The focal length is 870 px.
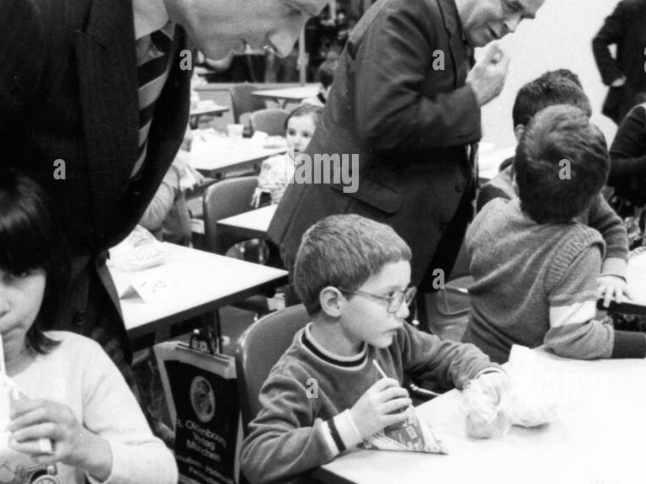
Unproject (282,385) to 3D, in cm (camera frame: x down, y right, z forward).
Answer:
(23, -7, 142)

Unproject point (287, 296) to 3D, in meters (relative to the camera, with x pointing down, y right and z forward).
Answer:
(0.13, -0.09, 2.14)

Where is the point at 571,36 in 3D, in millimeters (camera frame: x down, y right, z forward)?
(-1342, 1622, 5656)

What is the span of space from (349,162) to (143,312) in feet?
1.92

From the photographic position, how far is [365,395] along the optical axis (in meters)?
1.32

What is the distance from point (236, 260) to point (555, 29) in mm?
3969

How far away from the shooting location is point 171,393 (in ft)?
6.75

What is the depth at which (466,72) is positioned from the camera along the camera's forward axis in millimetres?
2024

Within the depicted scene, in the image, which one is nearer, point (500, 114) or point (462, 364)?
point (462, 364)

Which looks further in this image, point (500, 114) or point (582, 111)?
point (500, 114)

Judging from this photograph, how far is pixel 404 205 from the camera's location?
78.0 inches

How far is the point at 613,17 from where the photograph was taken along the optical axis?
469cm

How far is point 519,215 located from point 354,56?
1.68 feet

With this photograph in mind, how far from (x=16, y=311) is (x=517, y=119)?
2021 millimetres

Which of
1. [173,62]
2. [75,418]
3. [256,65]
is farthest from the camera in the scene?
[256,65]

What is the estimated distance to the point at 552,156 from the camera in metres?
1.84

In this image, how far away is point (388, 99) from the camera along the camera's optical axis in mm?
1848

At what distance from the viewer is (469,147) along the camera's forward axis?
6.78 feet

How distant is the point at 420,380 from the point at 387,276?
0.37m

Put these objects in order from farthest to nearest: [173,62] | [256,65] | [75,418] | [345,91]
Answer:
[256,65] > [345,91] > [173,62] > [75,418]

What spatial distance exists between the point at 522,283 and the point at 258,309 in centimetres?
150

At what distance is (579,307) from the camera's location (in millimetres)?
1777

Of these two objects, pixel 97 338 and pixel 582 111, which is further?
pixel 582 111
